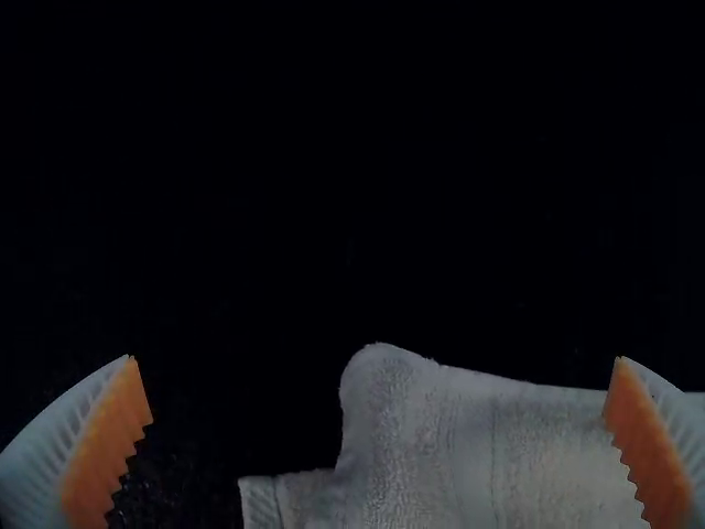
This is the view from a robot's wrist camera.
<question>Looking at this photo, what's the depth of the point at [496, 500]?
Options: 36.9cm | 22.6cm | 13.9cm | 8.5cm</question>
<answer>22.6cm</answer>
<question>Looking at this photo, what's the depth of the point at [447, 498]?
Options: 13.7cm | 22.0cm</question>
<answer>22.0cm</answer>
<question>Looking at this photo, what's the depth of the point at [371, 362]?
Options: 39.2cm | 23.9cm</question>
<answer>23.9cm</answer>
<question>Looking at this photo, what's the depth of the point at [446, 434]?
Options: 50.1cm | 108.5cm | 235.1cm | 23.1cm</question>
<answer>23.1cm</answer>
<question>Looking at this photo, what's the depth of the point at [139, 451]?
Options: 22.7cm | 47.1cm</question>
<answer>22.7cm</answer>
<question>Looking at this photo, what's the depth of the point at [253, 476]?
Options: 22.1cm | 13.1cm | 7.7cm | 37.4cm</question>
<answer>22.1cm</answer>
